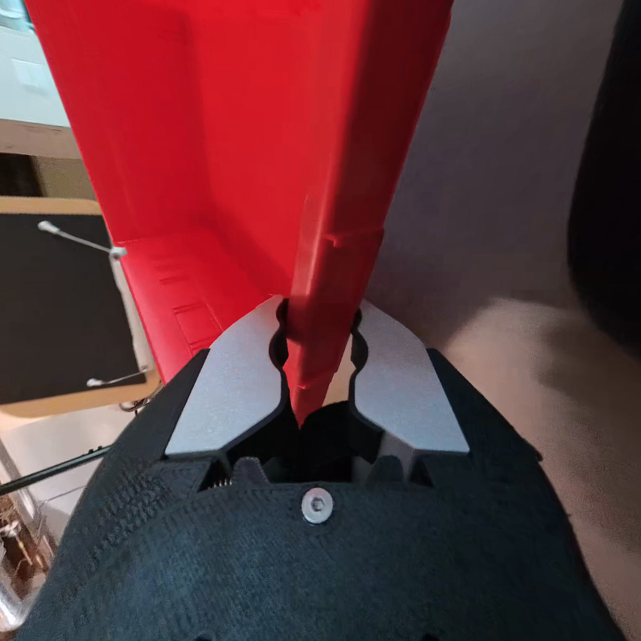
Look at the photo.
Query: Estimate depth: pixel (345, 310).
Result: About 0.4 ft.
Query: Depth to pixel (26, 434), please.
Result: About 12.3 ft.
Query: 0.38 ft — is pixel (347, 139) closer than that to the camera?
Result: Yep.
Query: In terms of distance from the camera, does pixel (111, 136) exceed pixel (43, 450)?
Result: Nope.
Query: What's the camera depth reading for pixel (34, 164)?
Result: About 15.9 ft.
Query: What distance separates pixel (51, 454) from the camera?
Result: About 13.0 ft.
